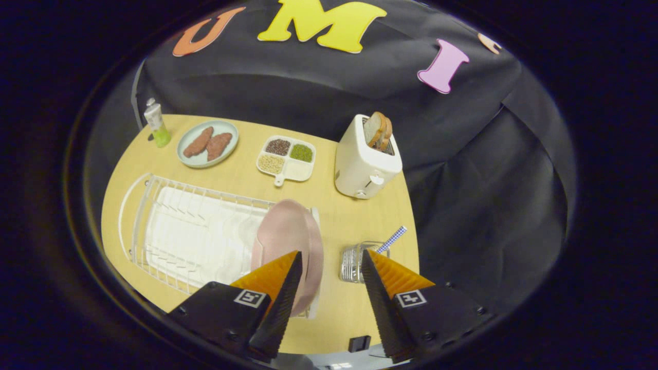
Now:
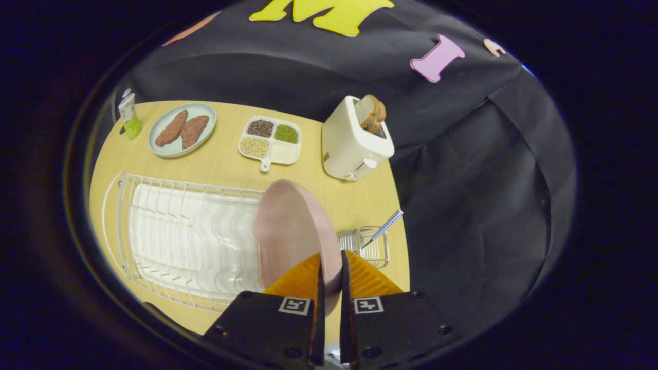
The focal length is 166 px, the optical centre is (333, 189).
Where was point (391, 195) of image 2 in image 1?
[406, 213]
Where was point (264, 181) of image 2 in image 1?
[277, 195]
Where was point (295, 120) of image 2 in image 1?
[311, 140]
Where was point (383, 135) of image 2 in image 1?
[392, 152]
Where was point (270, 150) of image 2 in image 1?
[284, 167]
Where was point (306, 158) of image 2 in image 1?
[318, 176]
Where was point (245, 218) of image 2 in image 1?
[253, 225]
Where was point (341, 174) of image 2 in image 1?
[351, 191]
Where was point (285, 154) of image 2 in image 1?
[298, 172]
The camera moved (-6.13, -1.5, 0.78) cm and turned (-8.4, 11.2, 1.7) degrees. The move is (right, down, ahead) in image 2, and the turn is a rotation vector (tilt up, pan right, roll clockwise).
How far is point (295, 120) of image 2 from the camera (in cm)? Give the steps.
Match in image 1: (311, 140)
Lens distortion: too large to triangulate
Depth by eye: about 51.2 cm
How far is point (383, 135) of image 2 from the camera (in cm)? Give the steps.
Match in image 1: (392, 152)
Lens distortion: too large to triangulate
Depth by eye: about 39.5 cm
